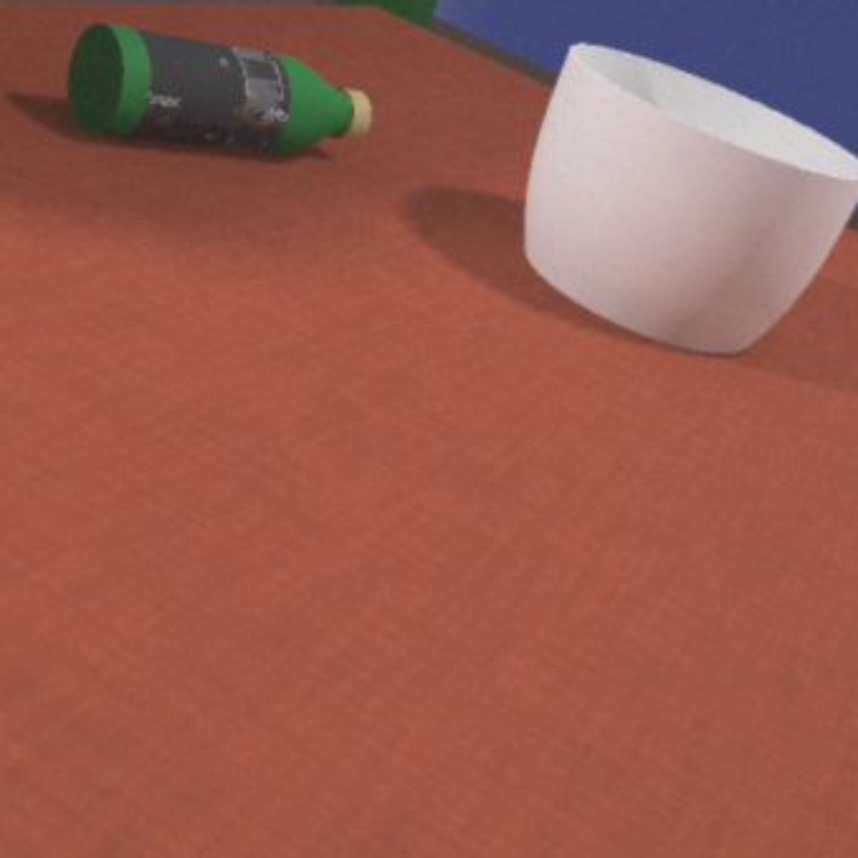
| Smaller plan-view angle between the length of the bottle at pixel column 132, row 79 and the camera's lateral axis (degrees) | 39° |
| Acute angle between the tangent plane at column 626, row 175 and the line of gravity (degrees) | 3° |
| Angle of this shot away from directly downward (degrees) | 65° |
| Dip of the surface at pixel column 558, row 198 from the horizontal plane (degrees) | 80° |
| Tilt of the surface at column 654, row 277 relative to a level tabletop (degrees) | 77° |
